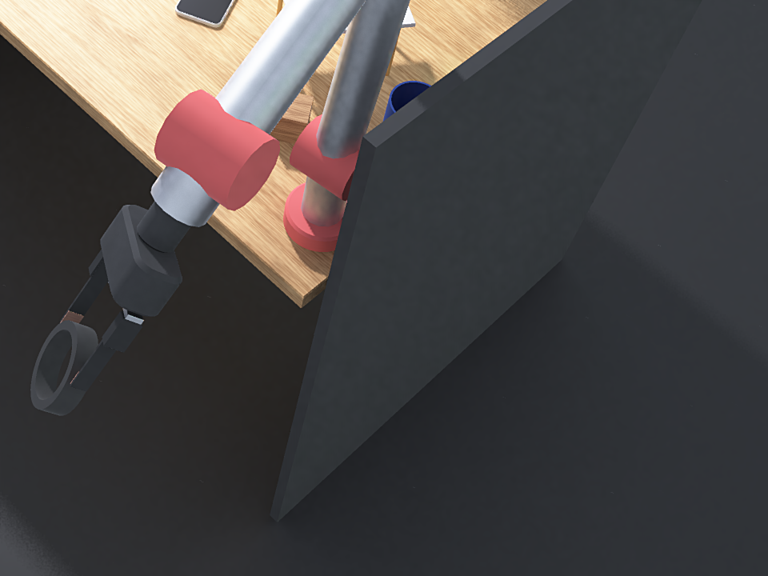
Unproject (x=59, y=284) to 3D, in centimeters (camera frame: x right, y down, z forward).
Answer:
(-65.9, -0.7, 242.6)

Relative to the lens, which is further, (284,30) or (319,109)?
(319,109)

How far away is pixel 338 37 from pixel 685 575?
5.028ft

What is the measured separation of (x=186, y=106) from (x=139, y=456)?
4.218ft

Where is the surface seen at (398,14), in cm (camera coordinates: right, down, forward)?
(1.7, -31.5, 137.7)

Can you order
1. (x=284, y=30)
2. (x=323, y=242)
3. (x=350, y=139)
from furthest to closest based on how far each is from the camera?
(x=323, y=242)
(x=350, y=139)
(x=284, y=30)

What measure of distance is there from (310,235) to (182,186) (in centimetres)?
55.2

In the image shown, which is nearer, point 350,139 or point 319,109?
point 350,139

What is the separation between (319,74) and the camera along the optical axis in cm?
186.8

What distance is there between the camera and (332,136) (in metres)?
1.525

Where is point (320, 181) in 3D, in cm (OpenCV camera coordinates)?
(-8.4, -14.1, 157.6)

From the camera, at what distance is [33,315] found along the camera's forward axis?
7.803 feet

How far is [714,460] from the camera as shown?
247.0cm

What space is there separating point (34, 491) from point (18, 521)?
62 mm

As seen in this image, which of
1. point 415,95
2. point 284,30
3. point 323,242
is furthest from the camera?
point 415,95

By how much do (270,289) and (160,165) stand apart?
0.805 m

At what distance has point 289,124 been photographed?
1751mm

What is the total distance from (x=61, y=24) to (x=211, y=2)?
0.236m

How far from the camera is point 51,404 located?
1204 millimetres

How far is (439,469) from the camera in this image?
235.3 centimetres

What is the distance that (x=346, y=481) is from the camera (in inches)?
90.79

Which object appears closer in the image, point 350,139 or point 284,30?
point 284,30

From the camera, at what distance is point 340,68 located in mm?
1453
